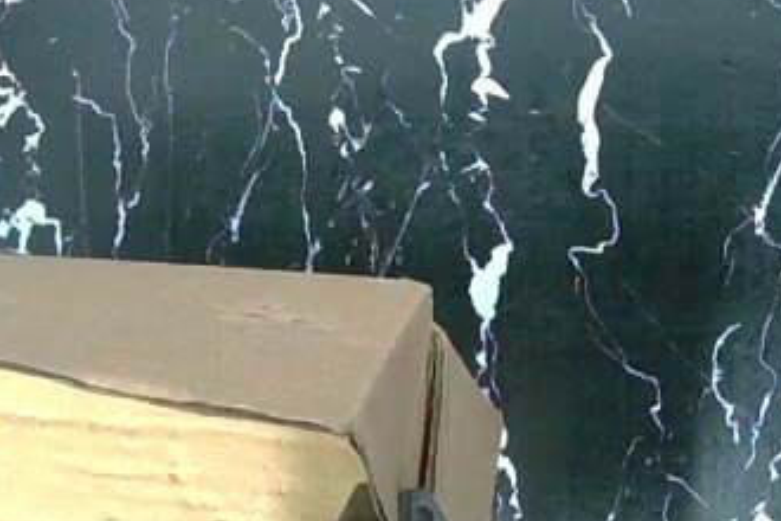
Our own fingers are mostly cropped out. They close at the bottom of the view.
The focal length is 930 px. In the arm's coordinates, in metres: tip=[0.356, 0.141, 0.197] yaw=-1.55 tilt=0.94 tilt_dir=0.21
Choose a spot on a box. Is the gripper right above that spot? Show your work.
Box: pixel (50, 455)
Where the gripper would land: (530, 464)
Offset right in the picture ≈ -0.055 m
Offset up in the picture ≈ 0.009 m
Picture right, in the arm's axes = (cos(yaw), sin(yaw)) = (cos(-1.55), sin(-1.55)) = (0.021, -1.000)
Picture up, in the arm's axes = (-sin(yaw), cos(yaw)) = (1.000, 0.021)
Move = offset right × picture right + offset up × picture up = -0.055 × (0.021, -1.000) + 0.009 × (1.000, 0.021) = (0.008, 0.055) m
New position = tip + move = (0.356, 0.141) + (0.008, 0.055) = (0.364, 0.196) m
Distance to move = √(0.008² + 0.055²) = 0.056 m
Lined up (within 0.02 m)? 0.056 ≥ 0.02, so no
